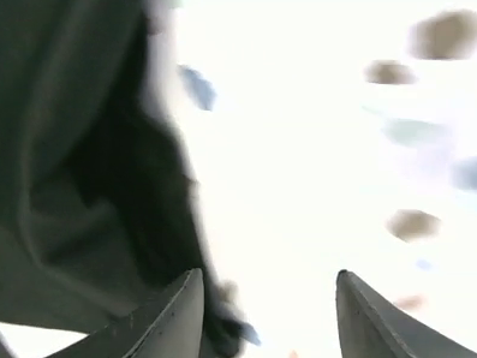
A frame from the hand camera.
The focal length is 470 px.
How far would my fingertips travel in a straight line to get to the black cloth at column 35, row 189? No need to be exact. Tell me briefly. About 3 inches straight-line.
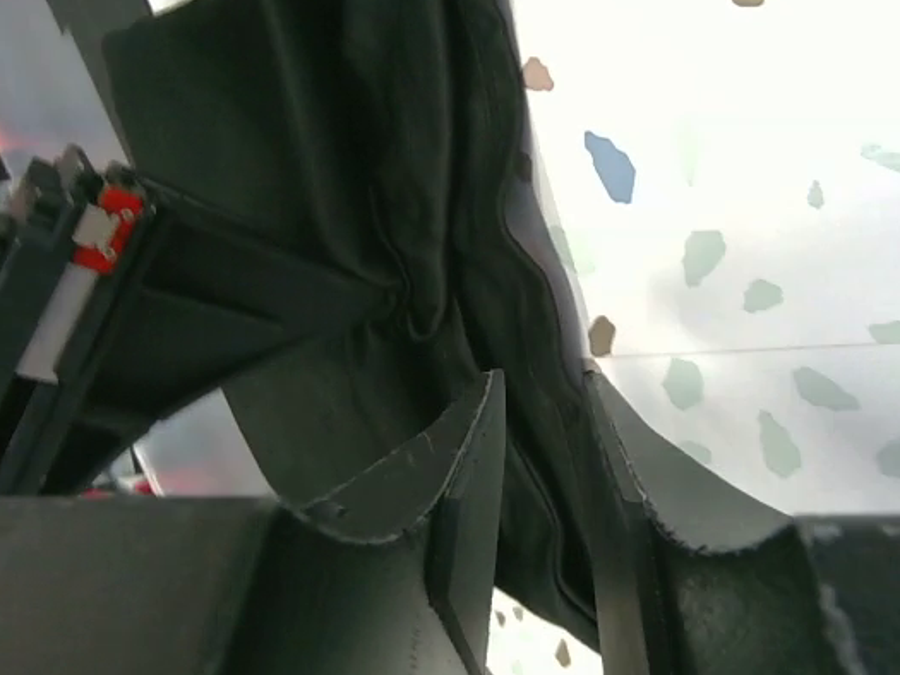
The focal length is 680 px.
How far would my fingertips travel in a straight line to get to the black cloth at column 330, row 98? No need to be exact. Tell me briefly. About 5 inches straight-line.
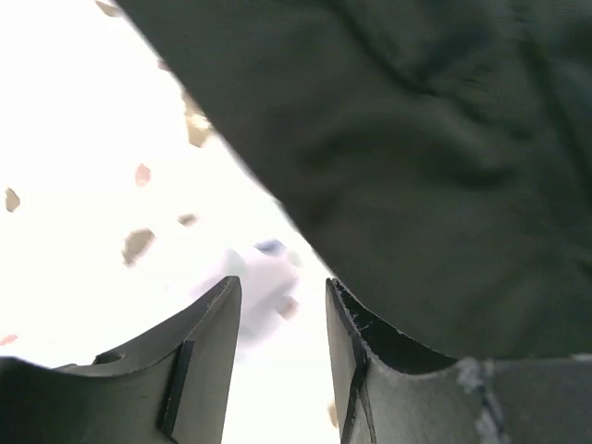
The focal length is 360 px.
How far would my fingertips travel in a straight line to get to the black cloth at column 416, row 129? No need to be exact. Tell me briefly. About 4 inches straight-line.
